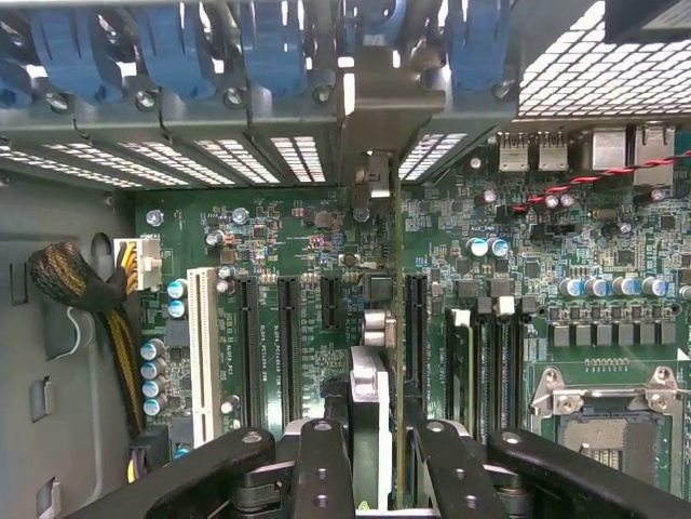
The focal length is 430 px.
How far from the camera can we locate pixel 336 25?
0.091 meters

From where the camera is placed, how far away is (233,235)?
0.207 metres

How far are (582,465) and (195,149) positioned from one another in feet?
0.410

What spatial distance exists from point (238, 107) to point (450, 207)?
0.133 m

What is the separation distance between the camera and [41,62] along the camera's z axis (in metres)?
0.093

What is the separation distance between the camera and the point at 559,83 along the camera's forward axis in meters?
0.132

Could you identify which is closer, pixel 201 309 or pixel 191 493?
pixel 191 493

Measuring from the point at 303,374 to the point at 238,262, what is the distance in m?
0.064

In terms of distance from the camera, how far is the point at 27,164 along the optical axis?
0.422 feet

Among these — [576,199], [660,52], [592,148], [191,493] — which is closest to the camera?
[191,493]

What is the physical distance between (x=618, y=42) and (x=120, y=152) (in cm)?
12.5

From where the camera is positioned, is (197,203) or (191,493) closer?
(191,493)

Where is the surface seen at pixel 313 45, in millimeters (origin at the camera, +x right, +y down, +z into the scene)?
(-7, -48, 93)

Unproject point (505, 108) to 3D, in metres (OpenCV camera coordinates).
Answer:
(0.037, -0.036, 0.098)

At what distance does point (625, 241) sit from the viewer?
20.7cm

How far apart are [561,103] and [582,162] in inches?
1.79

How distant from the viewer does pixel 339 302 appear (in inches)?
8.01

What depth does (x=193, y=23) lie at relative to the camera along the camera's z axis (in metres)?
0.082

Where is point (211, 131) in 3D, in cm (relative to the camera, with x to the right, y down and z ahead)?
(-3.3, -3.3, 10.4)

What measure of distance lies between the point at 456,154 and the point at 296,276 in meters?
0.098

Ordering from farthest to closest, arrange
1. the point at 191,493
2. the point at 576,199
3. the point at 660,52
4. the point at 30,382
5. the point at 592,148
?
1. the point at 576,199
2. the point at 592,148
3. the point at 30,382
4. the point at 660,52
5. the point at 191,493

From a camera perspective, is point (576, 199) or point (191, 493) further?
point (576, 199)

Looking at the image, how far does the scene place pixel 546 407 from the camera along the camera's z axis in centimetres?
20.9
